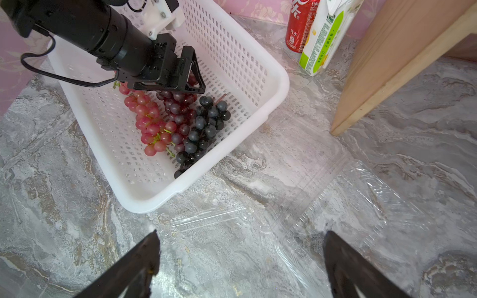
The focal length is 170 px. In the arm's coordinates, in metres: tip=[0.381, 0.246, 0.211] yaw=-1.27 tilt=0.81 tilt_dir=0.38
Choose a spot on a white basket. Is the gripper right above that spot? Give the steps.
White basket: at (241, 71)
Spot straight below the gripper: (248, 222)
Gap right in the image ≈ -0.010 m
Gap up in the image ≈ 0.238 m
Image right, in the arm's axes = (cos(yaw), sin(yaw)) = (cos(-1.27), sin(-1.27)) = (0.296, -0.955)
Image up, in the arm's axes = (-sin(yaw), cos(yaw)) = (0.955, 0.296)
Move = gap right × image right + gap up × image up = -0.010 × (0.296, -0.955) + 0.238 × (0.955, 0.296) = (0.224, 0.080) m
Target = tip + move = (0.381, 0.246) + (0.224, 0.080) = (0.605, 0.326) m
Distance to move = √(0.224² + 0.080²) = 0.238 m
Lined up (within 0.02 m)? 0.238 ≥ 0.02, so no
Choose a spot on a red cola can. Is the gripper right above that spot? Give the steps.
Red cola can: at (295, 29)
Spot straight below the gripper: (248, 222)
Gap right in the image ≈ 0.093 m
Gap up in the image ≈ 0.318 m
Image right, in the arm's axes = (cos(yaw), sin(yaw)) = (cos(-1.27), sin(-1.27)) = (0.296, -0.955)
Image up, in the arm's axes = (-sin(yaw), cos(yaw)) = (0.955, 0.296)
Move = gap right × image right + gap up × image up = 0.093 × (0.296, -0.955) + 0.318 × (0.955, 0.296) = (0.331, 0.005) m
Target = tip + move = (0.381, 0.246) + (0.331, 0.005) = (0.712, 0.251) m
Distance to move = √(0.331² + 0.005²) = 0.331 m
Lined up (within 0.02 m)? 0.331 ≥ 0.02, so no
